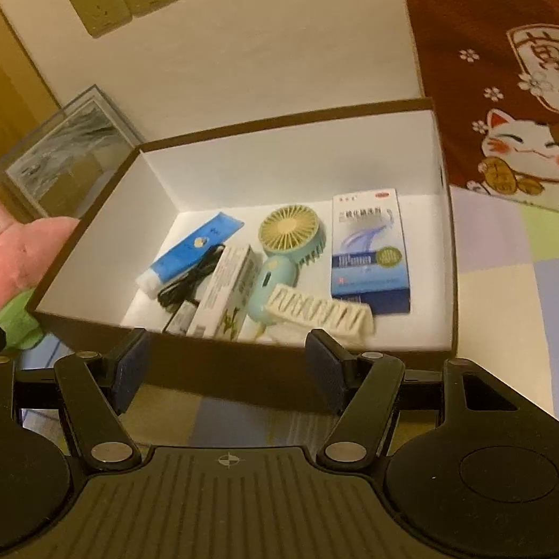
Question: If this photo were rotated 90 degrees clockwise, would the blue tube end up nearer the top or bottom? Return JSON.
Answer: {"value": "top"}

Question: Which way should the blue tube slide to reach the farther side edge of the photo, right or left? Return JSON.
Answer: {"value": "right"}

